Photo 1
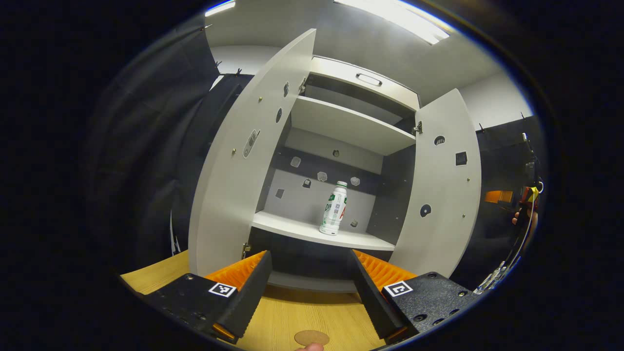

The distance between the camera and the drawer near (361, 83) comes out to 496 mm.
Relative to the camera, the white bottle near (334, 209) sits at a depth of 508 mm.
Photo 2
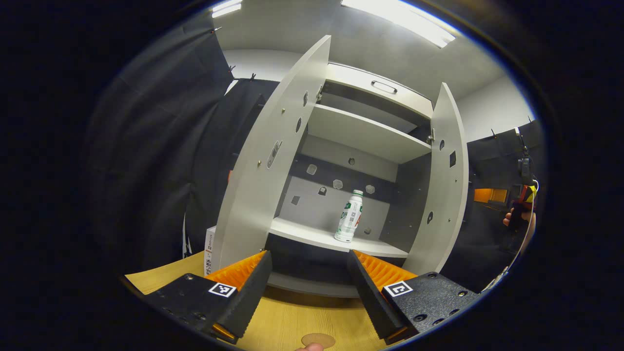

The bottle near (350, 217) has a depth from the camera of 502 mm.
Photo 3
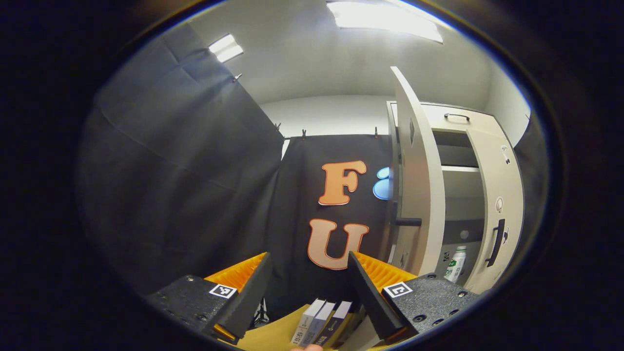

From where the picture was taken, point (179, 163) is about 396 mm away.
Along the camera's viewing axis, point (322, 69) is 1375 mm out.
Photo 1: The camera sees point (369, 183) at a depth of 742 mm.
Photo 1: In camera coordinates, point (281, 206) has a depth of 693 mm.
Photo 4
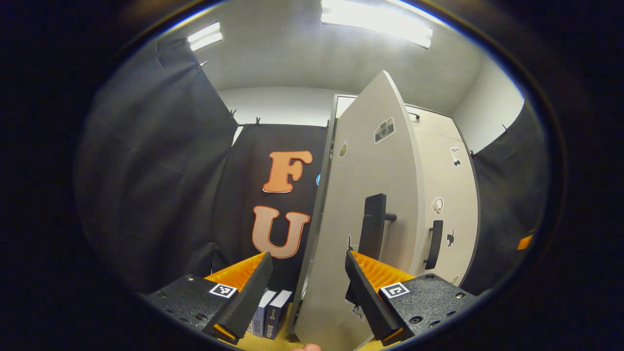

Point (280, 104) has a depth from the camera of 1392 mm.
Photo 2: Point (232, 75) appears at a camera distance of 900 mm.
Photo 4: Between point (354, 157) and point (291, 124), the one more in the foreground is point (354, 157).
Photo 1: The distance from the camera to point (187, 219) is 716 mm.
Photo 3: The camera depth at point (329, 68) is 1340 mm.
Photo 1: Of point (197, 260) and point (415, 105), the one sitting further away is point (415, 105).
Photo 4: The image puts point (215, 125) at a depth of 804 mm.
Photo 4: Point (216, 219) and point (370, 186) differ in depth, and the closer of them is point (370, 186).
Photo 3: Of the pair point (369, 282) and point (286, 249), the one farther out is point (286, 249).
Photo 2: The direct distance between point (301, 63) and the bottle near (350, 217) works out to 508 mm.
